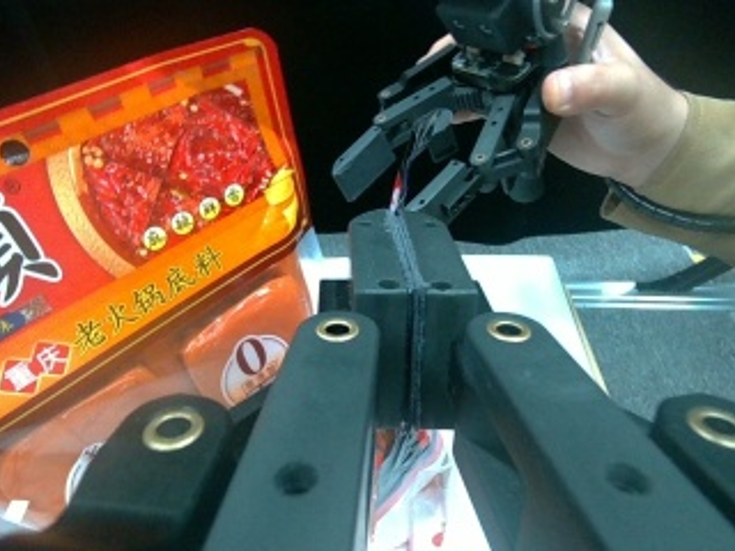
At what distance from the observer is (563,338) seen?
375 millimetres

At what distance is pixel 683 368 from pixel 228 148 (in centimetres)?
127.4

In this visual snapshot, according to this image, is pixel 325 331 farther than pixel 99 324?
No

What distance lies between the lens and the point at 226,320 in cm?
20.3

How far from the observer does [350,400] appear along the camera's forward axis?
0.06m

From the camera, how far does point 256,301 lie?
0.21m

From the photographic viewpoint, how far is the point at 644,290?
134.7 cm

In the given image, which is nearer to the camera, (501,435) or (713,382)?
(501,435)

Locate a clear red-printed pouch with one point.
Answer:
[403,458]

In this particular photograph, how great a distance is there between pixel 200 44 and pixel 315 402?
160 millimetres

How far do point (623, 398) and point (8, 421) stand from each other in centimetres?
119.5

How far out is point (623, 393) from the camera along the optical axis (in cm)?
112.1

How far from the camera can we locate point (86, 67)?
1036mm

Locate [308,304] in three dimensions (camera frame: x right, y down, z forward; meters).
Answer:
(-0.027, 0.013, 0.233)

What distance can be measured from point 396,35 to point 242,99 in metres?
0.63

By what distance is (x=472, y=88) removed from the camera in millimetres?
290

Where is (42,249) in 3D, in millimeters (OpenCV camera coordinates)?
(-105, -9, 158)

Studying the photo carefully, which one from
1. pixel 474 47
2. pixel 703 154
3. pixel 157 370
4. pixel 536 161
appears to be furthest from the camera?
pixel 703 154
